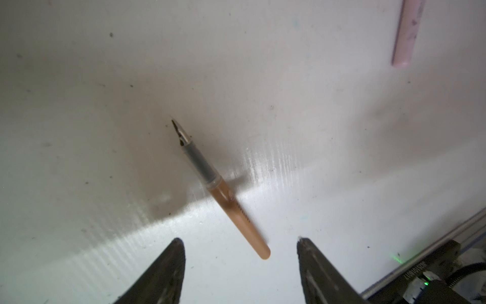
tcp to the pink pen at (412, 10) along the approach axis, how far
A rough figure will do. It's 8 centimeters.
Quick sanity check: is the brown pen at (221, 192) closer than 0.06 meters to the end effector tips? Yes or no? Yes
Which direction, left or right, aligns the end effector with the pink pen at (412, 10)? From what I can see, right.
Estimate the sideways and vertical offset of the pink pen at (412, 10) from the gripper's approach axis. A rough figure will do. The gripper should go 12 centimeters to the right and 12 centimeters up.
